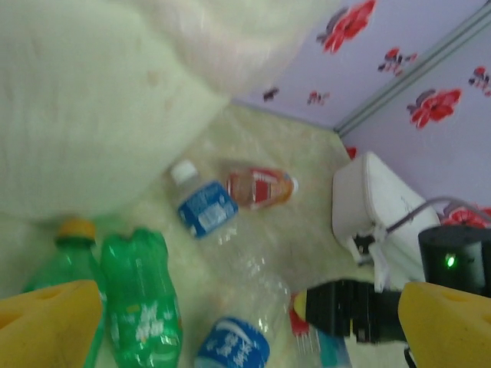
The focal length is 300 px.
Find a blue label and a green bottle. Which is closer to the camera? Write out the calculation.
Blue label: pixel (234, 344), depth ≈ 27.4 cm
Green bottle: pixel (143, 314), depth ≈ 24.3 cm
Comparison: 24.3 < 27.4
Closer to the camera: green bottle
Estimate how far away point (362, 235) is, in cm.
37.7
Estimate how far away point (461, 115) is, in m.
0.677
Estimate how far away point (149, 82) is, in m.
0.157
